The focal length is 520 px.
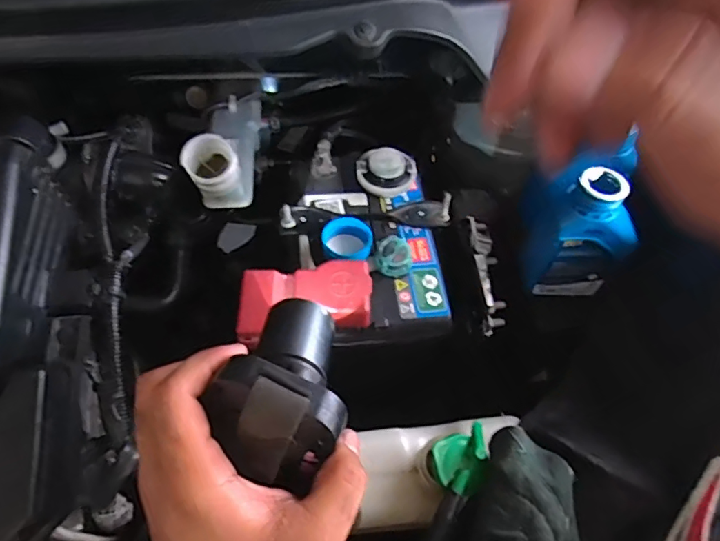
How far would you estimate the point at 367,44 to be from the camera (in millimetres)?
387

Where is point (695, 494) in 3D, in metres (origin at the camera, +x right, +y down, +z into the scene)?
(0.209, 0.139, 0.324)

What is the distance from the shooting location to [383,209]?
47.9 cm

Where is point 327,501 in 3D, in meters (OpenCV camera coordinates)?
(-0.015, 0.104, 0.235)

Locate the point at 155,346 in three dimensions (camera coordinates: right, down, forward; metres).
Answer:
(-0.248, 0.092, 0.631)

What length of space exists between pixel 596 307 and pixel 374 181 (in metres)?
0.241

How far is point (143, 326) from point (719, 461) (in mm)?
568

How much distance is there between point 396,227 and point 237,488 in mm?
284

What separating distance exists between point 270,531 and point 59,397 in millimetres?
222

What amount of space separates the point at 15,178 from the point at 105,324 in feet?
0.440

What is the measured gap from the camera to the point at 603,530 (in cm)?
34.7

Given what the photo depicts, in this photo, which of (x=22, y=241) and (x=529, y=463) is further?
(x=22, y=241)

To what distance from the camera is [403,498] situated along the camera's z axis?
0.383 metres

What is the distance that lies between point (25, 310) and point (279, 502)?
0.288 meters

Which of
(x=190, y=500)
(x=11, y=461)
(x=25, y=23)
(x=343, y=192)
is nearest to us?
(x=190, y=500)

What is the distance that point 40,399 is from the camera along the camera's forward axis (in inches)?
13.86

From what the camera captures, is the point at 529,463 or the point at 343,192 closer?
the point at 529,463

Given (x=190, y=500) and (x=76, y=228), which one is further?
(x=76, y=228)

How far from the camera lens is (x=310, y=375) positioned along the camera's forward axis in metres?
0.291

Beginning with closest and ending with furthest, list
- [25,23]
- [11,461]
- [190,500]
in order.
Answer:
[190,500] < [11,461] < [25,23]

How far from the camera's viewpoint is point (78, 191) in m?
0.500

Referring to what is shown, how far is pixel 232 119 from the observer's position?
567 millimetres

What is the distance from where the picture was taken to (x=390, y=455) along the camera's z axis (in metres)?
0.397
